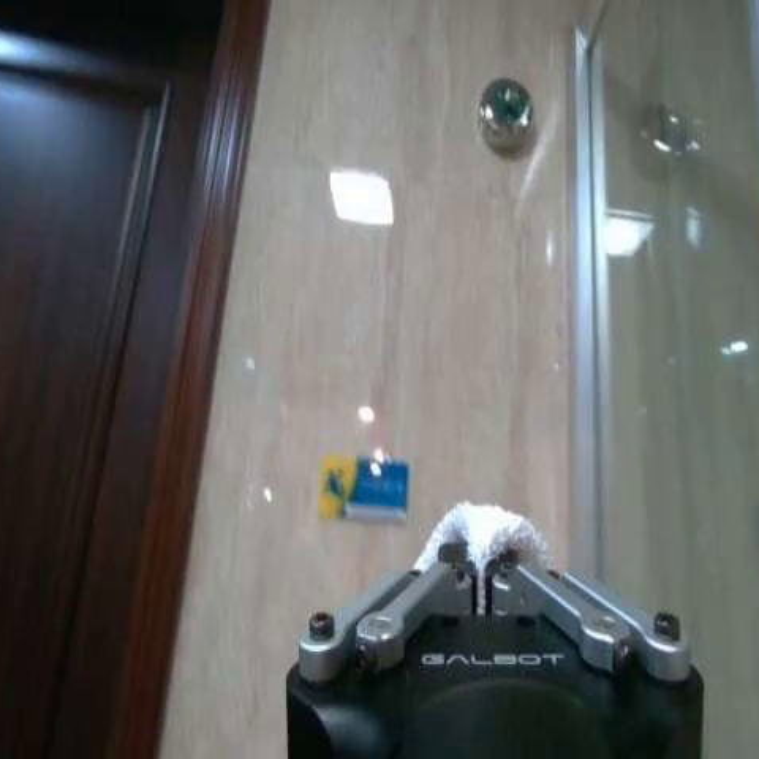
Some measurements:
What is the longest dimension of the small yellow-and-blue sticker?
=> Best guess, 4.4 inches.
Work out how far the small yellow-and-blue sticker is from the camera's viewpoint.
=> The camera is 26.7 inches from the small yellow-and-blue sticker.
